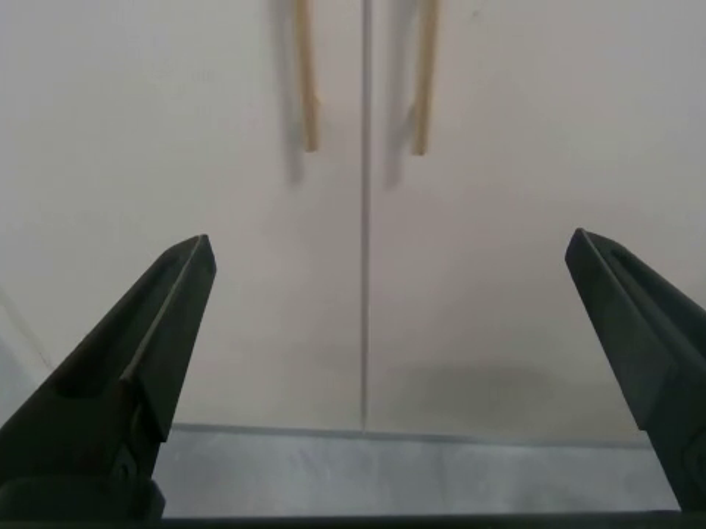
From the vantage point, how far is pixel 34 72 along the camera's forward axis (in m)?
0.343

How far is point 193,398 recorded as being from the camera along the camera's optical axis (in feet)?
2.119

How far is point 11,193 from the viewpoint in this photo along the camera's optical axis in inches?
16.49

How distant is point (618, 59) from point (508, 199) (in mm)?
126

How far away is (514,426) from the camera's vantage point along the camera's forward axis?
2.187 feet

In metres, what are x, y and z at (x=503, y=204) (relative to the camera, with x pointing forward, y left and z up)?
(0.405, -0.127, 0.051)

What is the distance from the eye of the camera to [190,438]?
82.0 centimetres

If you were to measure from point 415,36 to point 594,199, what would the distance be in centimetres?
20.4

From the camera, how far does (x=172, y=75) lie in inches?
13.39

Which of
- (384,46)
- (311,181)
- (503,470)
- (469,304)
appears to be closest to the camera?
(384,46)

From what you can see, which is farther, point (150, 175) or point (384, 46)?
point (150, 175)

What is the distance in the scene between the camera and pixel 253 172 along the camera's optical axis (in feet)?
1.293

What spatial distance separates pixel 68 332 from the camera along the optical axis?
0.553 m

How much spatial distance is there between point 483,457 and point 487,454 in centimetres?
1.0

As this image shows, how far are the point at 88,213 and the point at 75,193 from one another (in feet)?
0.073

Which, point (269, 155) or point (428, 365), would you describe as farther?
point (428, 365)

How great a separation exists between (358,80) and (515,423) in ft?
1.735

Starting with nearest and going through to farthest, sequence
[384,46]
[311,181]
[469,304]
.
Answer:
[384,46], [311,181], [469,304]

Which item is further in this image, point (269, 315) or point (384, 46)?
point (269, 315)

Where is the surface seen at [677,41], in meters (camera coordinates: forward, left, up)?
(0.309, -0.211, 0.145)

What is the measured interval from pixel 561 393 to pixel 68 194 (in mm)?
586

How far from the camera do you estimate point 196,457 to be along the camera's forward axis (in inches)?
31.17

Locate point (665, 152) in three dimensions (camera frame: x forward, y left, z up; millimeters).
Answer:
(364, -240, 87)
